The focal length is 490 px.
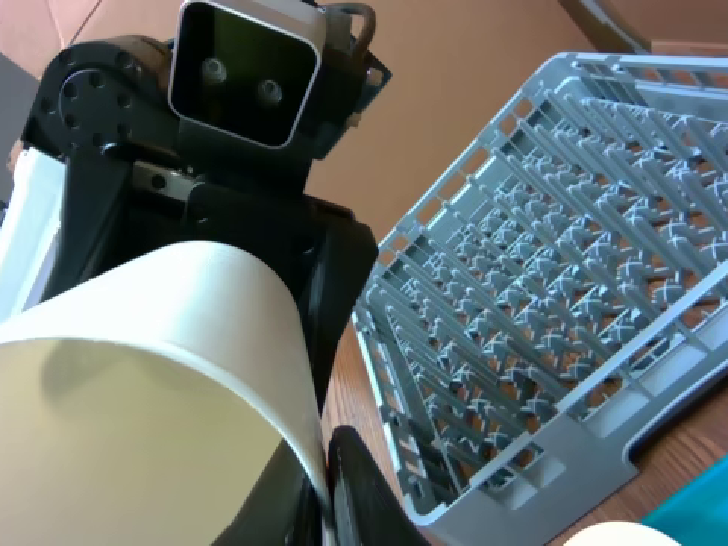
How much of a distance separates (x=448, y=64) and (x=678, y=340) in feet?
2.100

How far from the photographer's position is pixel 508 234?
2.345 feet

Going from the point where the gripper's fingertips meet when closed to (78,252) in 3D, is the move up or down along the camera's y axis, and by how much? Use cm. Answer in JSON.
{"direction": "up", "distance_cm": 4.0}

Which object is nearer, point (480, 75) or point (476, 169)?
point (476, 169)

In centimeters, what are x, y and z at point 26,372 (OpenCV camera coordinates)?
(-7.0, 2.1, 9.6)

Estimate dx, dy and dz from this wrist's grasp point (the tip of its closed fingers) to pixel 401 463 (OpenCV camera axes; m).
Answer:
(0.045, 0.157, 0.405)

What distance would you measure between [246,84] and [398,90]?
756mm

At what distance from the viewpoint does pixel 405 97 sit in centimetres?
86.8

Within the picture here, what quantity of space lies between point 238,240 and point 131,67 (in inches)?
3.71

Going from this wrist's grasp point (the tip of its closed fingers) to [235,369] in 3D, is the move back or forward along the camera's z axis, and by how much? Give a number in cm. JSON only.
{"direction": "back", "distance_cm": 2.8}

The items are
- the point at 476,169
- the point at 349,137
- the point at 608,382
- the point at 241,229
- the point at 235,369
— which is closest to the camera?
the point at 235,369

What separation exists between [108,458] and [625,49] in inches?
37.50

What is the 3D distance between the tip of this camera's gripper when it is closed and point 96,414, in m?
0.059

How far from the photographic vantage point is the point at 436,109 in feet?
2.915

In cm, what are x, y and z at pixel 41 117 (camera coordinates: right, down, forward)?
(-14.6, -7.0, 20.9)

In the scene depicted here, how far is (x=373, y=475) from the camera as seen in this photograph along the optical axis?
0.072 m

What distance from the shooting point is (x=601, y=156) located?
615 millimetres

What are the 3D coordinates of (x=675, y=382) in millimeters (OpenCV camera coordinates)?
(238, 84, 396)

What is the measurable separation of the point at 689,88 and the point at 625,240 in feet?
0.555

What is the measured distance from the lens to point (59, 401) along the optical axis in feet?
0.346

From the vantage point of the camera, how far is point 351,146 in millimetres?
877

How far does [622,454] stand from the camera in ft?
1.372

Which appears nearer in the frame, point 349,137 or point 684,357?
point 684,357

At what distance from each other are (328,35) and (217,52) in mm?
35

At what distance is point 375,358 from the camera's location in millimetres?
681

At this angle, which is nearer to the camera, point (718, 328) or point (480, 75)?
point (718, 328)

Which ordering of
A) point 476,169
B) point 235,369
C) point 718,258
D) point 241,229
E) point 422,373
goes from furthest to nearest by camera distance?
point 476,169 → point 422,373 → point 718,258 → point 241,229 → point 235,369
